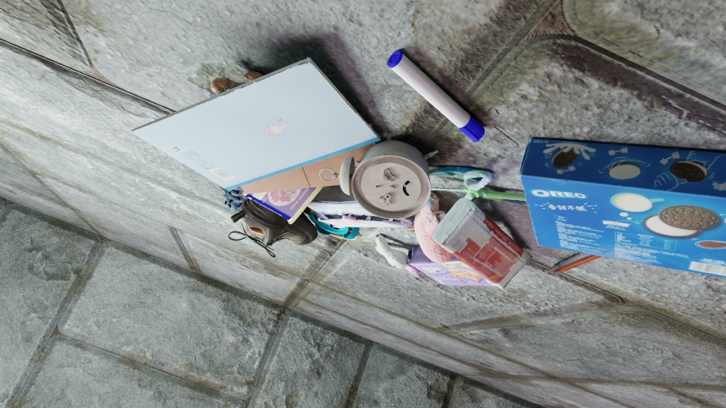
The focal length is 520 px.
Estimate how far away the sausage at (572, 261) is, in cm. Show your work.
Edge pixels: (553, 271), (594, 255)
True size ≈ 7.0 cm
Size in pixels = sqrt((594 - 553)^2 + (271 - 255)^2) = 44 px
Depth = focal length * true size / size in pixels = 520 * 7.0 / 44 = 82.7 cm
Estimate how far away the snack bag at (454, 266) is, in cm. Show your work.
Edge pixels: (407, 259), (492, 284)
True size ≈ 16.7 cm
Size in pixels = sqrt((492 - 407)^2 + (284 - 259)^2) = 89 px
Depth = focal length * true size / size in pixels = 520 * 16.7 / 89 = 97.6 cm
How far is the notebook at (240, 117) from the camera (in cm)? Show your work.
Edge pixels: (133, 131), (378, 141)
True size ≈ 31.0 cm
Size in pixels = sqrt((378 - 133)^2 + (141 - 131)^2) = 245 px
Depth = focal length * true size / size in pixels = 520 * 31.0 / 245 = 65.8 cm
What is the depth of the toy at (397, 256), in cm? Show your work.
Edge pixels: (374, 241), (420, 275)
True size ≈ 11.8 cm
Size in pixels = sqrt((420 - 374)^2 + (275 - 241)^2) = 57 px
Depth = focal length * true size / size in pixels = 520 * 11.8 / 57 = 107.6 cm
